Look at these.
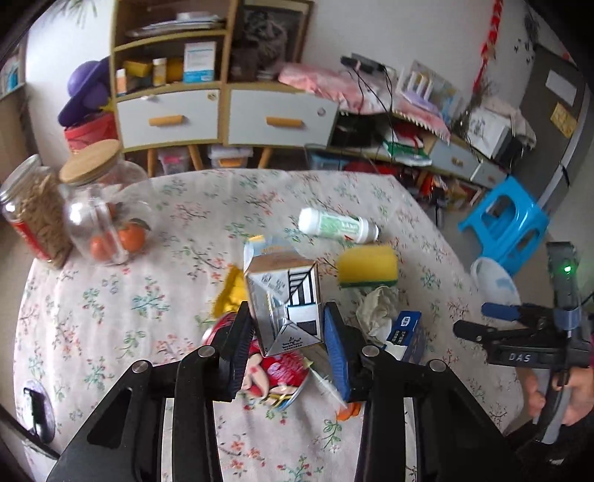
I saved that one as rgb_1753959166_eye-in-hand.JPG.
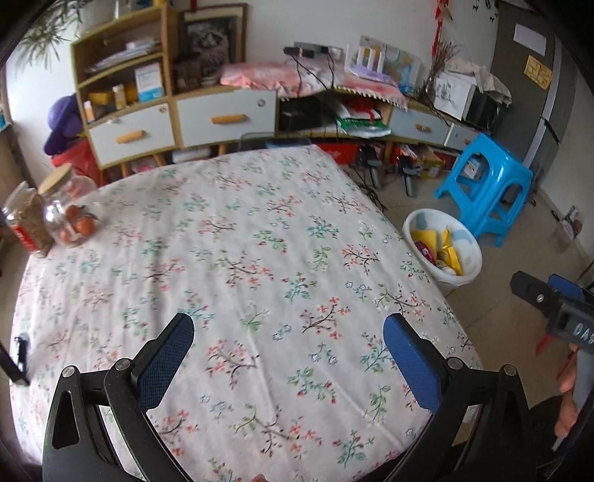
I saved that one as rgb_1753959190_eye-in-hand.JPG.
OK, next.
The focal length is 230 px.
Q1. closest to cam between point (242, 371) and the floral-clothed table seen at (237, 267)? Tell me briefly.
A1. Point (242, 371), by the look of it.

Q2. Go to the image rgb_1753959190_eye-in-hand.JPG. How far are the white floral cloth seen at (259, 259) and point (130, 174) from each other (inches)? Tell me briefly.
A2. Approximately 36 in.

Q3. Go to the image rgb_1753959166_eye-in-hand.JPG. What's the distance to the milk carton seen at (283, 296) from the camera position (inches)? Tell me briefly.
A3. It's roughly 4 in from the lens.

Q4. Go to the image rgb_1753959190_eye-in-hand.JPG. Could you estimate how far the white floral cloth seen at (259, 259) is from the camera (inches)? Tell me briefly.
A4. Maybe 11 in.

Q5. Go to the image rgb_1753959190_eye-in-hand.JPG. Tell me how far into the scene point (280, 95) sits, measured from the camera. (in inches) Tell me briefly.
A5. Close to 27 in.

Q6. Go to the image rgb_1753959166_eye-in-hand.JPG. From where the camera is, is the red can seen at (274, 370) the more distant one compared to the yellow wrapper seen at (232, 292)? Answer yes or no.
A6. no

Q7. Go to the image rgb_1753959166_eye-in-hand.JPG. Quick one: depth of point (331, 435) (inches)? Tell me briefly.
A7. Roughly 6 in from the viewpoint.

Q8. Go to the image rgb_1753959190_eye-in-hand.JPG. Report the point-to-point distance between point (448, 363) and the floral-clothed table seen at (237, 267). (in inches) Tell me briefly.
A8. It comes to 10 in.

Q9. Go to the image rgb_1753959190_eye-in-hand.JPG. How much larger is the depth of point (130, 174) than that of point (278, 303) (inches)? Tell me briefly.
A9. I'd say 21 in.

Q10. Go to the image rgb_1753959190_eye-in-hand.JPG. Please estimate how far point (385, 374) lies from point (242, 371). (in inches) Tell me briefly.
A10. They're about 6 in apart.

